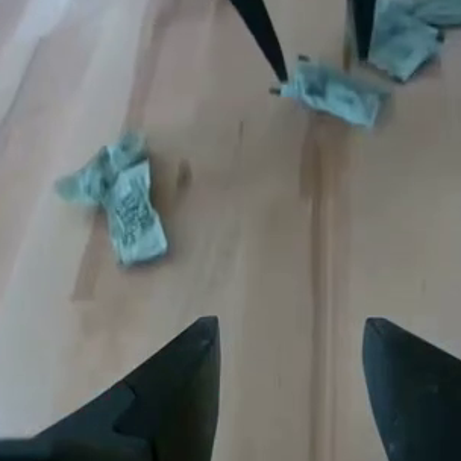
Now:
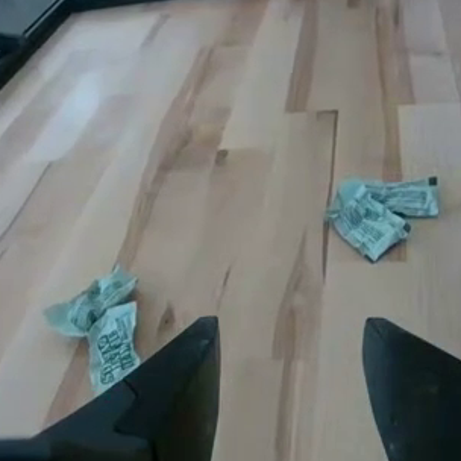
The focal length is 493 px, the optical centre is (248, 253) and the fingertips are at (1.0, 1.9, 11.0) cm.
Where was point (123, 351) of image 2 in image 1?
[141, 211]
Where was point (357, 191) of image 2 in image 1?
[382, 6]
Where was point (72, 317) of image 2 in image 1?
[84, 187]
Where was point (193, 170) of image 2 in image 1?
[193, 20]
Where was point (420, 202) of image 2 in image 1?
[455, 7]
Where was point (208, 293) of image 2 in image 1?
[225, 143]
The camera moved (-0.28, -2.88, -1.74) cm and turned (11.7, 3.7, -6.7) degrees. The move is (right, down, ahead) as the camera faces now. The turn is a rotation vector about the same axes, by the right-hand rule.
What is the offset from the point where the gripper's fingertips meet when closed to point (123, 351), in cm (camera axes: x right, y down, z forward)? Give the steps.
Match in image 1: (141, 211)
Lens distortion: small
With the camera's turn undone = (141, 211) rotated by (-11.7, -3.7, 6.7) degrees = (107, 298)
Parallax in y = 298 - 351 = -53 px
Pixels from centre = 298 - 253 = 45 px
Depth = (focal length × move down - pixels from centre × move ahead) / parallax = (493 × (-2.88) - 45 × (-1.74)) / (-53) = (-1419.84 - (-78.3)) / (-53) = -1341.54 / (-53) = 25.3 cm
Right of the camera = (x - centre x) × depth / focal length = (123 - 248) × 25.3 / 493 = -6.4 cm
Down from the camera = (y - centre y) × depth / focal length = (351 - 253) × 25.3 / 493 = 5.0 cm
Offset = (right, down, depth) - fingertips = (-6.4, 5.0, 25.3) - (1.0, 1.9, 11.0) = (-7.4, 3.1, 14.3) cm
If I closed now, would that point be between the fingertips? no
